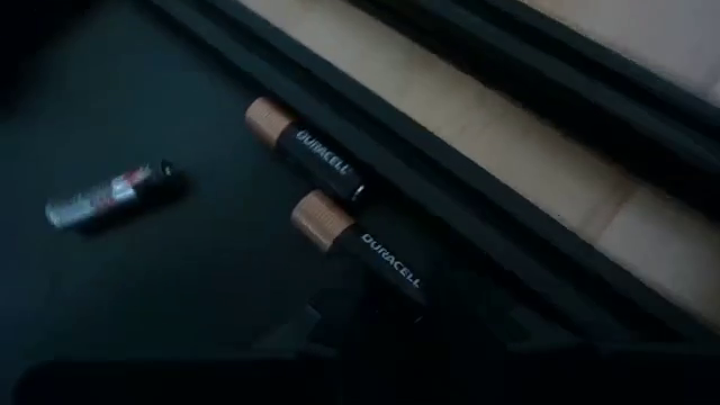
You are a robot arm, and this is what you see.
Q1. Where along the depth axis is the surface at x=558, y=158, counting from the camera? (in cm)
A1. about 10.6 cm

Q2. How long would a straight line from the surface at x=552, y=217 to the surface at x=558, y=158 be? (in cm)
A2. about 2.4 cm

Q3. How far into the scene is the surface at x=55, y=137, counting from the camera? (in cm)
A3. about 14.3 cm

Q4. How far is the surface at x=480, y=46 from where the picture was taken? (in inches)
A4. about 4.3 in

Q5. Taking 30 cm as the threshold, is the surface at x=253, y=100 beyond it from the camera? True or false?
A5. false

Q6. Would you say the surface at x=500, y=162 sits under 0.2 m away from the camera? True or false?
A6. true

